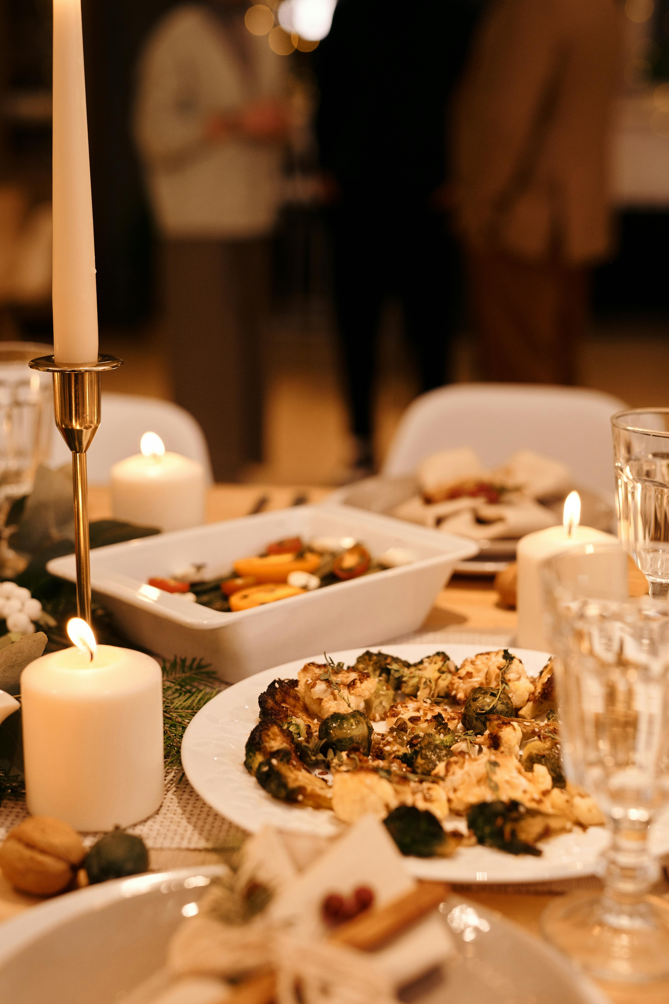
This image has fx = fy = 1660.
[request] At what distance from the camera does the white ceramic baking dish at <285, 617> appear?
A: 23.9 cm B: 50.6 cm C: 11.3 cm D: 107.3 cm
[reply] D
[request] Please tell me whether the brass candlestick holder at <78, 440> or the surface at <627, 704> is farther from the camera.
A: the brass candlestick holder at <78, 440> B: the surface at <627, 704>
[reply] A
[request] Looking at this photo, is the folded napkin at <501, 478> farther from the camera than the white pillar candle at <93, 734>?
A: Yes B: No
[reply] A
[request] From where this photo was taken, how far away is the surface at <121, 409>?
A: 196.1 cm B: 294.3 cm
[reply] A
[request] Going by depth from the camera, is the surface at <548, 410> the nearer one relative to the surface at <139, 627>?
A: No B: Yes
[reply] A
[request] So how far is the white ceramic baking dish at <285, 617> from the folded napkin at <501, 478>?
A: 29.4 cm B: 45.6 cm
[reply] B
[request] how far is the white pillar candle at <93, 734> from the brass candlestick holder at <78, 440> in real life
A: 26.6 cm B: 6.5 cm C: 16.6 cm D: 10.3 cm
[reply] C
